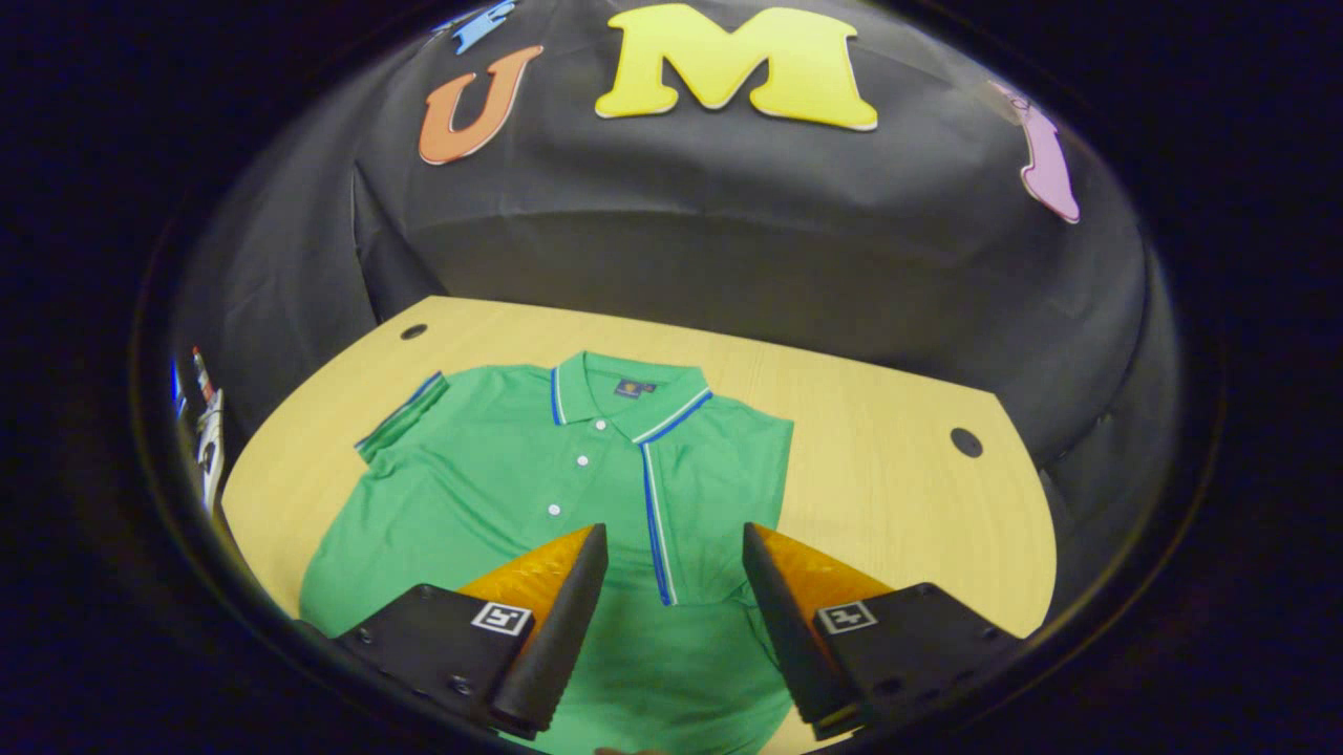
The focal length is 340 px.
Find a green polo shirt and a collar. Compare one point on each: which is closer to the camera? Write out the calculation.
Green polo shirt: at (525, 452), depth: about 27.2 cm
Collar: at (645, 421), depth: about 32.1 cm
Depths: 27.2 < 32.1
Answer: green polo shirt
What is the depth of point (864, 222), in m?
0.301
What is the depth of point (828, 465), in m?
0.280
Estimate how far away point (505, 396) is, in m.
0.336
